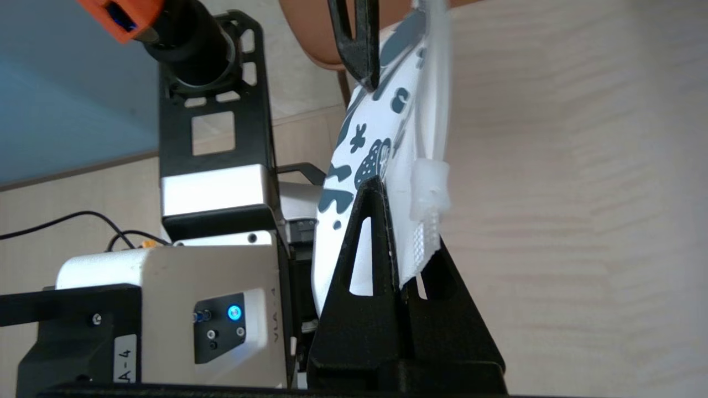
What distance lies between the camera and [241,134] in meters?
0.473

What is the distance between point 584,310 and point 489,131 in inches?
5.32

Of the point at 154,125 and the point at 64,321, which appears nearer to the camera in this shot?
the point at 64,321

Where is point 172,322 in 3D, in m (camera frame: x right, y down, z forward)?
(-0.120, 0.080, 0.230)

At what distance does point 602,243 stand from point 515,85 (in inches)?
4.94

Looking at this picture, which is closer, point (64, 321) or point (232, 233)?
point (64, 321)

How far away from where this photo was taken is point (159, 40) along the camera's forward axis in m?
0.385

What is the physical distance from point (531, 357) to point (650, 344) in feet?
0.229

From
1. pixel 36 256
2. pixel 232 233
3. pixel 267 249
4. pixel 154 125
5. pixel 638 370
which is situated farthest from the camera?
pixel 36 256

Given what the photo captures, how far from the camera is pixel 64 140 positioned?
3.365ft

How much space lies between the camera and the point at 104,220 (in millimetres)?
1234

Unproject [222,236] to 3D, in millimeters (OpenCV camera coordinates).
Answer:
(-175, 48, 459)

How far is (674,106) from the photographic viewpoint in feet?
0.790

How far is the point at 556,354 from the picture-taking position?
8.85 inches

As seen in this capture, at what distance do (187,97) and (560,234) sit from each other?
481 millimetres

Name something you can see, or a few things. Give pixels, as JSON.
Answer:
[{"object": "white slider", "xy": [428, 188]}]

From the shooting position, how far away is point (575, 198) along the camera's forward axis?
0.794 ft

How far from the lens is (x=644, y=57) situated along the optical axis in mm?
250
